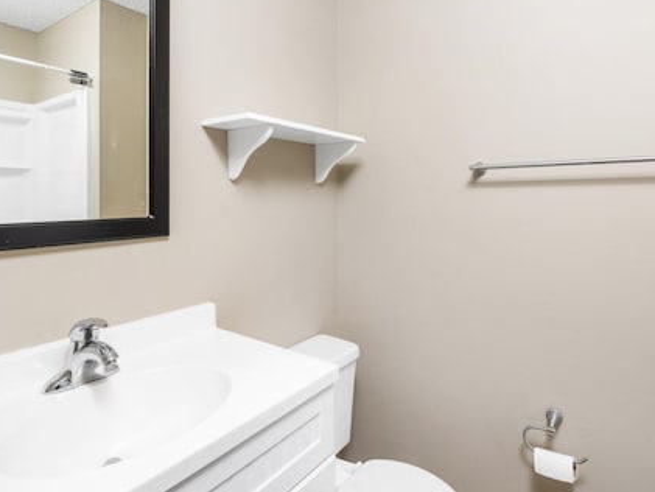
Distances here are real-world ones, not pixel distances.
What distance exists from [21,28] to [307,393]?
3.24 ft

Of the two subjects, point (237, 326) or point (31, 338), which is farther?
point (237, 326)

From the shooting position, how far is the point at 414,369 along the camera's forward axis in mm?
1661

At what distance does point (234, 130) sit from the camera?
1.23 meters

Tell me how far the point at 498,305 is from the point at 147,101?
129 centimetres

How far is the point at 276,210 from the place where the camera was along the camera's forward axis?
1455mm

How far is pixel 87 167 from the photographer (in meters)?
0.95

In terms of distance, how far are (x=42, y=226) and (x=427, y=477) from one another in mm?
1288

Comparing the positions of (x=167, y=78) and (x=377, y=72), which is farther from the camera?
(x=377, y=72)

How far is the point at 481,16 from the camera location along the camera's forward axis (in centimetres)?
139

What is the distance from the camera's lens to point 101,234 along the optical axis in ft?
3.15

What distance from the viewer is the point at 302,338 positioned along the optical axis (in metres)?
1.63

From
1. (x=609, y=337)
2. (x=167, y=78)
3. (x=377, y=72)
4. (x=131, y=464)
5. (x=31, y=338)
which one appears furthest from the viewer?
(x=377, y=72)

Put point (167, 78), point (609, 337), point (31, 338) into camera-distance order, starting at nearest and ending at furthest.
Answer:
point (31, 338) < point (167, 78) < point (609, 337)

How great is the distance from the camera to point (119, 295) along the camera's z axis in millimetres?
1014

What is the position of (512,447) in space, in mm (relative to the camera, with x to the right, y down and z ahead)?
(634, 686, 1473)

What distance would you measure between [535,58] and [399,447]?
1546 millimetres

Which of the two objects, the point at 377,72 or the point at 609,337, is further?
the point at 377,72

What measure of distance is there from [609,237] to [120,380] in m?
1.40

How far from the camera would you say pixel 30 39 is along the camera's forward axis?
84 cm

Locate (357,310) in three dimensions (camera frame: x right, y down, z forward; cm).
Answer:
(12, 27, 178)

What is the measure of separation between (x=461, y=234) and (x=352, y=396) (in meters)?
0.77

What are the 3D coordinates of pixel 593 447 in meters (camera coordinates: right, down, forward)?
(0.83, 0.62, 1.34)
